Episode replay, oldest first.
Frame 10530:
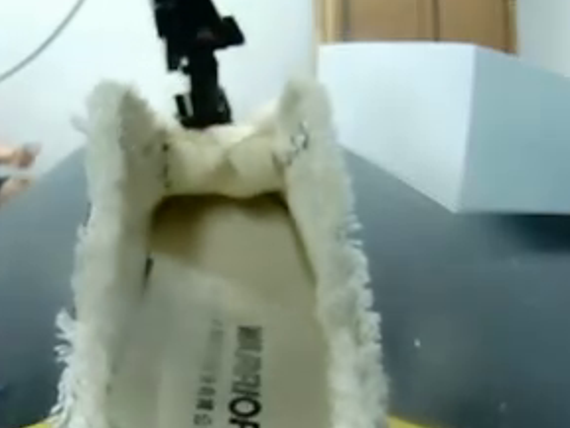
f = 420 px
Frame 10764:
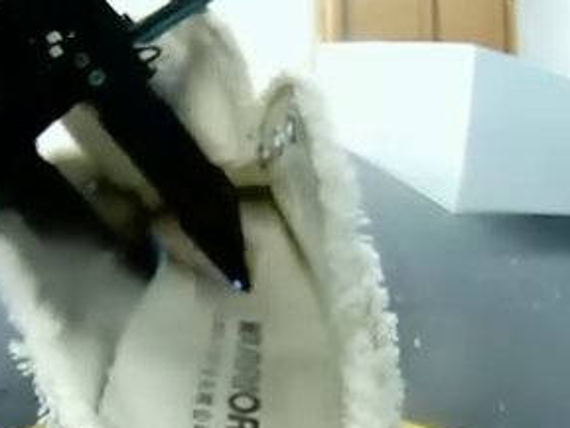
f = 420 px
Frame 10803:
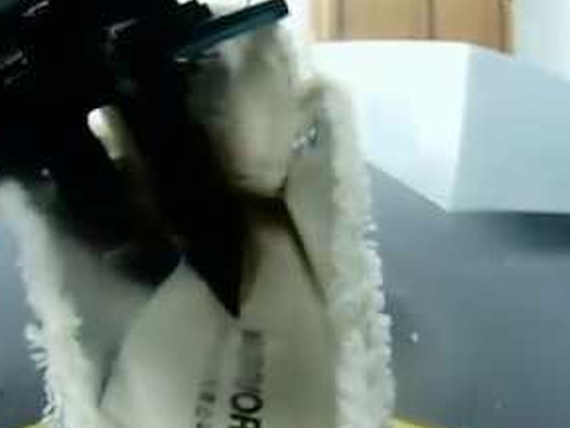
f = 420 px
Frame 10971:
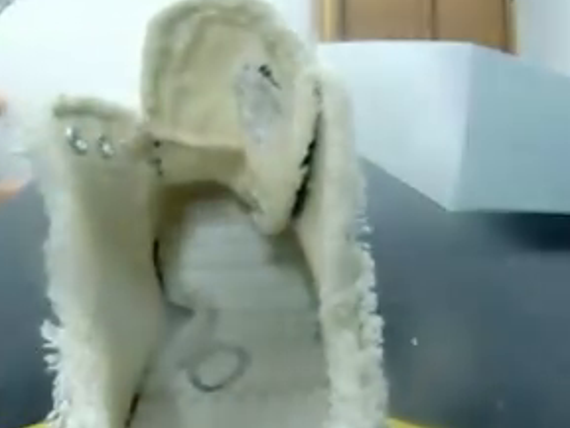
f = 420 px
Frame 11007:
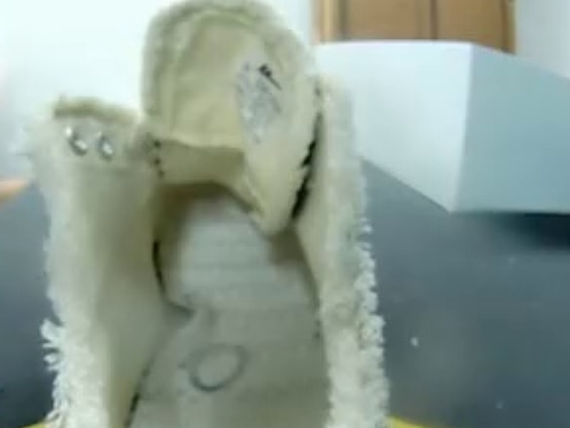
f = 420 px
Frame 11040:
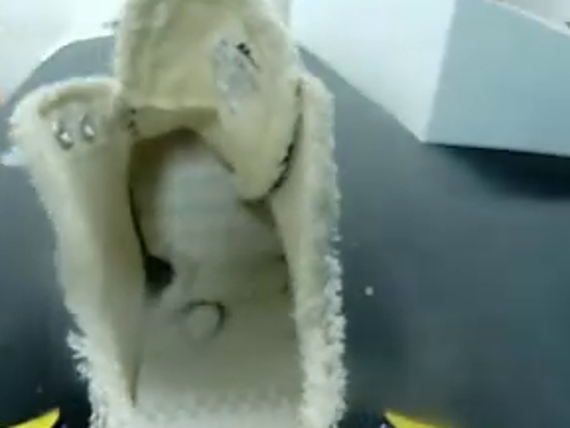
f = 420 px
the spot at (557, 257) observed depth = 0.249 metres
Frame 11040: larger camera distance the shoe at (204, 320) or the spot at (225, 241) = the spot at (225, 241)
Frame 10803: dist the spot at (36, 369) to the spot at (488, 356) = 0.191 metres
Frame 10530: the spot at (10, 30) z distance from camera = 1.191 metres
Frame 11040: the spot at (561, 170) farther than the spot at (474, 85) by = 0.049 metres
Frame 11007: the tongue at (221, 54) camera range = 0.149 metres
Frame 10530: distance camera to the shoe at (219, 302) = 0.130 metres
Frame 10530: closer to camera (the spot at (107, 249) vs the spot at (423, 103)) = the spot at (107, 249)
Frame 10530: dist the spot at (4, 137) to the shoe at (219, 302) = 1.634 metres
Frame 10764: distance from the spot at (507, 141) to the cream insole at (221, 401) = 0.330 metres
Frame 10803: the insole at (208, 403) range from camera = 0.092 metres
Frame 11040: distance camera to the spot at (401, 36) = 0.356 metres
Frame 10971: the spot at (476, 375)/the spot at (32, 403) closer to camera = the spot at (32, 403)
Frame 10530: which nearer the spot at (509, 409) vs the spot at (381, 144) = the spot at (509, 409)
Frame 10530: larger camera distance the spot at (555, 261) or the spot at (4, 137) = the spot at (4, 137)
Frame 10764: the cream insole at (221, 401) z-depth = 0.096 metres
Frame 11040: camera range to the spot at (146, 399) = 0.131 metres
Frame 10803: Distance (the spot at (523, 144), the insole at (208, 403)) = 0.356 metres
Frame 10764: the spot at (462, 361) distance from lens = 0.159 metres
